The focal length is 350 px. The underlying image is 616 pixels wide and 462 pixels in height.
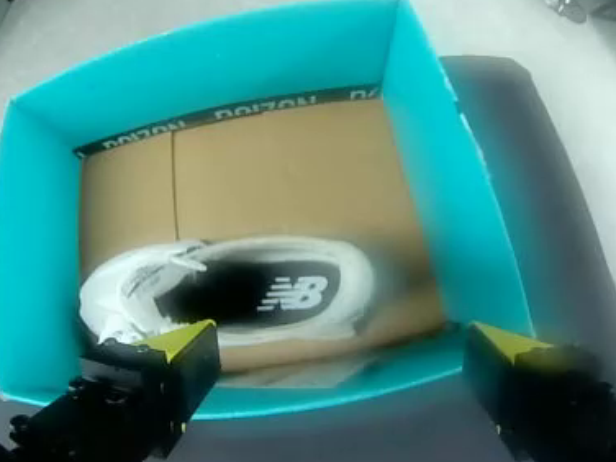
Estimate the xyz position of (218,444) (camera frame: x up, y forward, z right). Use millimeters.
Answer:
(-226, 308, -99)

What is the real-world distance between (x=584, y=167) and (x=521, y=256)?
128.8 centimetres

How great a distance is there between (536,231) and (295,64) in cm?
32.1

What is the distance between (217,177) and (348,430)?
0.297 metres

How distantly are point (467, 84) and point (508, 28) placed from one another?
1500 mm

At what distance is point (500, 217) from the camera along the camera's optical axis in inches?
7.37

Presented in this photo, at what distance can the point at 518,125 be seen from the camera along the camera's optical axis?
0.365 meters

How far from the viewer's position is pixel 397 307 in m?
0.320

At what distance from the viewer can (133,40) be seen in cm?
142.7

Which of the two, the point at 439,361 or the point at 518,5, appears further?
the point at 518,5

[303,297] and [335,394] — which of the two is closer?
[335,394]

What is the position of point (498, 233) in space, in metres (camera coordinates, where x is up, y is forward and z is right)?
(-0.003, 0.191, 0.117)

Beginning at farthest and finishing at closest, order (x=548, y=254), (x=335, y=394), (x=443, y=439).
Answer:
(x=548, y=254) > (x=443, y=439) > (x=335, y=394)

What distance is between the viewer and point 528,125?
1.193 feet

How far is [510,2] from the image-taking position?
1375mm

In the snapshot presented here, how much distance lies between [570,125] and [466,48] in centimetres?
61.5

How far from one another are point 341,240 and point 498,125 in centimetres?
24.5

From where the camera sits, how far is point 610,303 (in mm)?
306

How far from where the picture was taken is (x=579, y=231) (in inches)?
12.96

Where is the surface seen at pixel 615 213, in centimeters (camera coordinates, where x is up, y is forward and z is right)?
(4.3, 107.4, 133.8)

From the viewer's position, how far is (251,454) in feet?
0.997

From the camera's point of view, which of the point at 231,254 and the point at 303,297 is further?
the point at 303,297

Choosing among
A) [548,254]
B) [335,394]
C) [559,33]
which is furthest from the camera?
[559,33]
